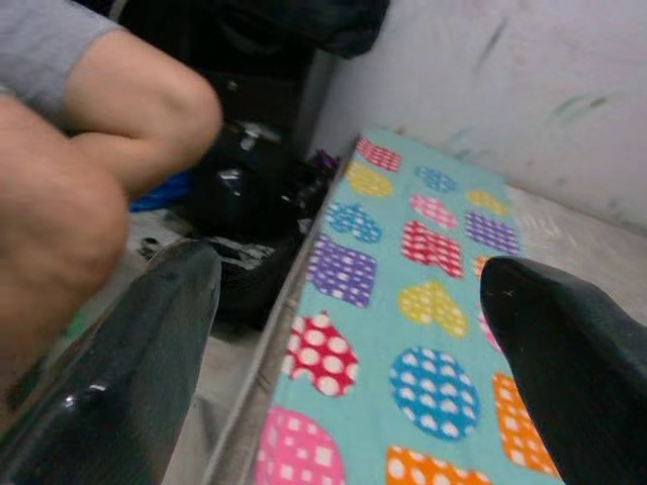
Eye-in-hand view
camera-to-spot at pixel (102, 110) distance (millimeters): 557
more distant of the spot at pixel (132, 111) / the spot at pixel (203, 282): spot at pixel (132, 111)
the spot at pixel (340, 342) → the spot at pixel (132, 111) length (millimeters): 432
the spot at pixel (39, 225) camera depth (millimeters): 405
